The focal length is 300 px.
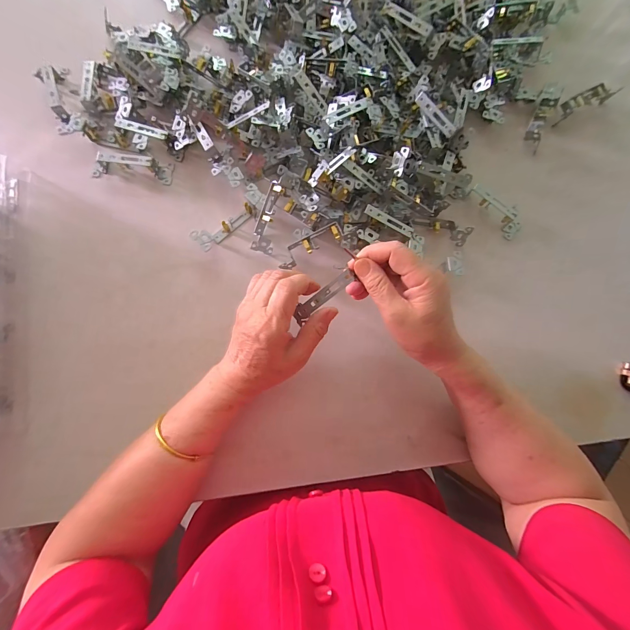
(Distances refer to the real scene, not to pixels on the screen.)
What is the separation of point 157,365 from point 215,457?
13.7 centimetres

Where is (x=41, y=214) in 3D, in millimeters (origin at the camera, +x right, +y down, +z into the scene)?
(-362, -133, 402)

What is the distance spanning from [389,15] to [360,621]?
672mm

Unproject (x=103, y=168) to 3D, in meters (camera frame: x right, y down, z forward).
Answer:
(-0.289, -0.200, 0.415)

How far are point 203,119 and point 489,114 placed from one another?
397 mm

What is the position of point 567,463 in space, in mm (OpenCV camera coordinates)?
(255, 150, 307)

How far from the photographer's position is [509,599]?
7.80 inches

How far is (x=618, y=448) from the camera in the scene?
71.0cm

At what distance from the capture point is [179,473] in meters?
0.301

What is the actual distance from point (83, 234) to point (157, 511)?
1.147 ft

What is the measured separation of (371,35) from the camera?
43.0 centimetres

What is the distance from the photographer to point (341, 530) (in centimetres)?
24.2

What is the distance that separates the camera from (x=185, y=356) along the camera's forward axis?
0.385 metres

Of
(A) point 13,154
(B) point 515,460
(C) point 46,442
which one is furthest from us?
(A) point 13,154

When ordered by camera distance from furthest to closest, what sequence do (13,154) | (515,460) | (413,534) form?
(13,154) > (515,460) > (413,534)

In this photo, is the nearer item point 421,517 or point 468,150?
point 421,517

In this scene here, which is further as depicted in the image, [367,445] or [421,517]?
[367,445]

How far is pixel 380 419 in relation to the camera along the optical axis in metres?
0.372

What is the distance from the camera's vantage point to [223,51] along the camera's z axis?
469mm

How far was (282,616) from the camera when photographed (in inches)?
7.48

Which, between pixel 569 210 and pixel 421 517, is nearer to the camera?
pixel 421 517

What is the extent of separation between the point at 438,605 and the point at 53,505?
39.7cm

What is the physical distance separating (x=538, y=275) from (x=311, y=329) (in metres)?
0.349
